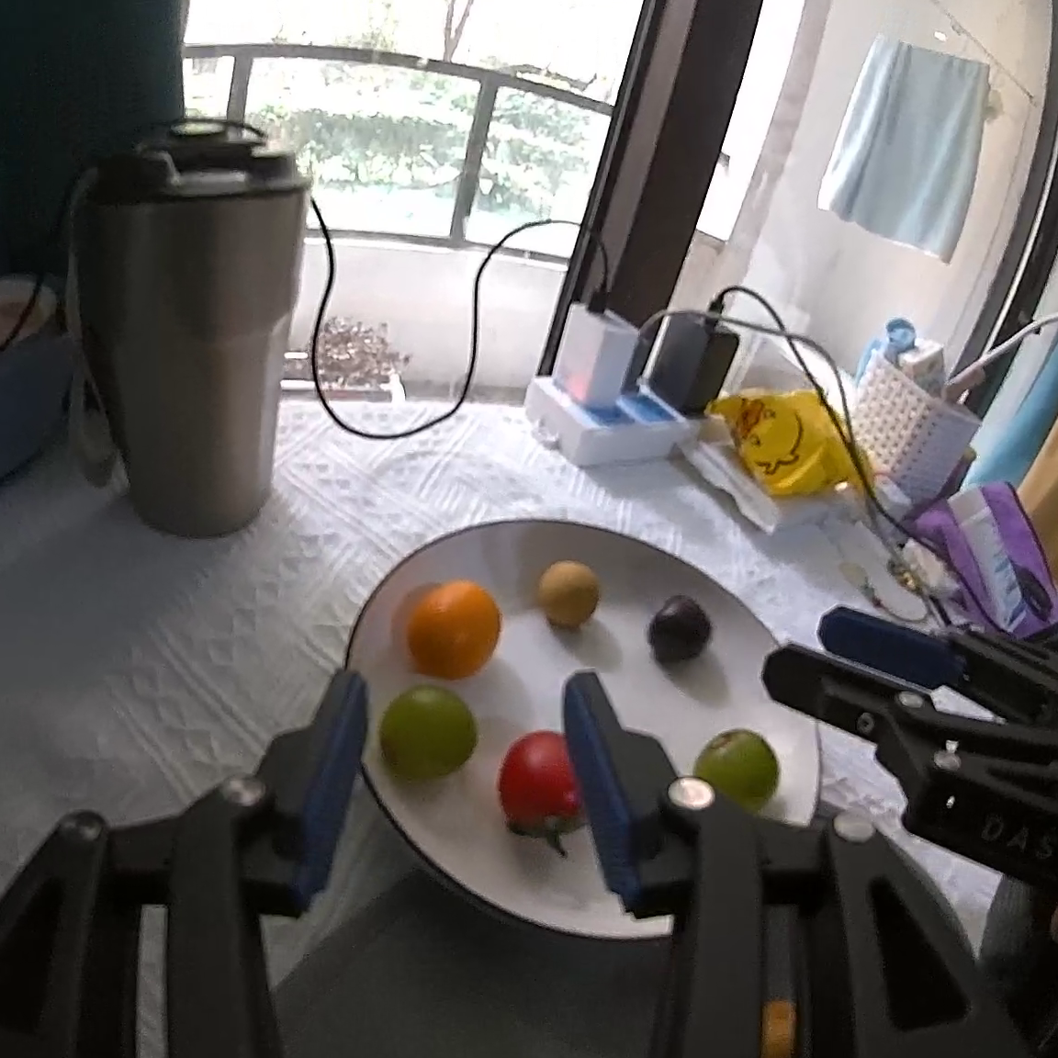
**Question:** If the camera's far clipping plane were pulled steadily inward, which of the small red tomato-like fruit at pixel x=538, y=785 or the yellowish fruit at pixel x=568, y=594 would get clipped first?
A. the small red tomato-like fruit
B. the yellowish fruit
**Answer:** B. the yellowish fruit

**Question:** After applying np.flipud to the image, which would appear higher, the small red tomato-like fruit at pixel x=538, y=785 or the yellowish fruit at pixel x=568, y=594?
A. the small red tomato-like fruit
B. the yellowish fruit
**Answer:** A. the small red tomato-like fruit

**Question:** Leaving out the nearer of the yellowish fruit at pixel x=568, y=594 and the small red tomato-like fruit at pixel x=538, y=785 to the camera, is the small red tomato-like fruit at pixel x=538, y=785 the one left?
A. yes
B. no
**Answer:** B. no

